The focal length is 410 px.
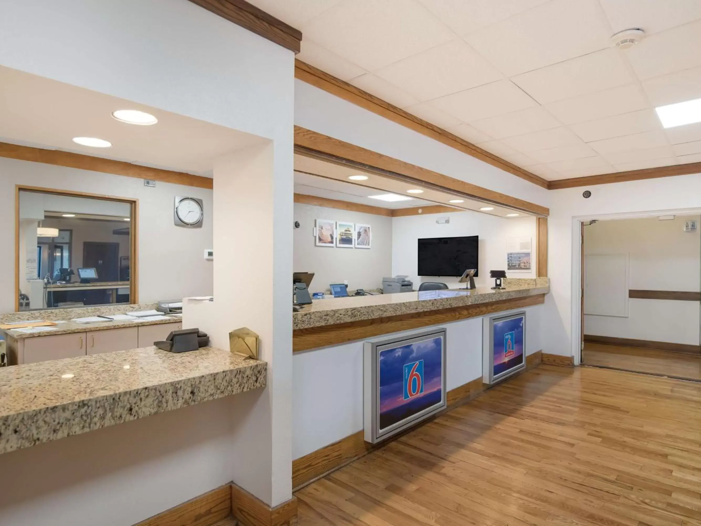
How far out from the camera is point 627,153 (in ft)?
14.4

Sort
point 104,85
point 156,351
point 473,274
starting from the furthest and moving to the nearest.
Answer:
point 473,274 > point 156,351 > point 104,85

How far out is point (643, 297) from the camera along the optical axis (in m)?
6.84

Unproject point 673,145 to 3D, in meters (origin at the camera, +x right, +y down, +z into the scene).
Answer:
(3.31, -1.20, 4.09)

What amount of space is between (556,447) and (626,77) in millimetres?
2677

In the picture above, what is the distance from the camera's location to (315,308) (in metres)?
2.67

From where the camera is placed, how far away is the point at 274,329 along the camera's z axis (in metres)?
2.07

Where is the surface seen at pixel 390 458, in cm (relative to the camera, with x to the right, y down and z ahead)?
(29, 140, 292)

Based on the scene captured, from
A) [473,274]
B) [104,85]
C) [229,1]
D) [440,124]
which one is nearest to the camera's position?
[104,85]

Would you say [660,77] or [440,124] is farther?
[440,124]

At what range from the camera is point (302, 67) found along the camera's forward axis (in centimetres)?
252

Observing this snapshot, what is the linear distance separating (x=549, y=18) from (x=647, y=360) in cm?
583

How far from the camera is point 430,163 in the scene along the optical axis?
3.66 m

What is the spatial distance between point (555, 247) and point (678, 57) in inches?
148

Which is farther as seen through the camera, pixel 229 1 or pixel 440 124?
pixel 440 124

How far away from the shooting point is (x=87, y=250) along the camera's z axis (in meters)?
4.48

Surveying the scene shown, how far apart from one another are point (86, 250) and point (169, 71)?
353cm

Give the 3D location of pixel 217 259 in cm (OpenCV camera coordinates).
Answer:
(-78, -2, 242)

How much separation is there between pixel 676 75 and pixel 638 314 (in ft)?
18.3

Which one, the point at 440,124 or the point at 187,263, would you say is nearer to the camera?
the point at 440,124

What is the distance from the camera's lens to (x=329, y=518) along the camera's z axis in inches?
87.6

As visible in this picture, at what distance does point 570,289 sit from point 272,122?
16.8ft

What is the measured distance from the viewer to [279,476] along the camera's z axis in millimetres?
2094
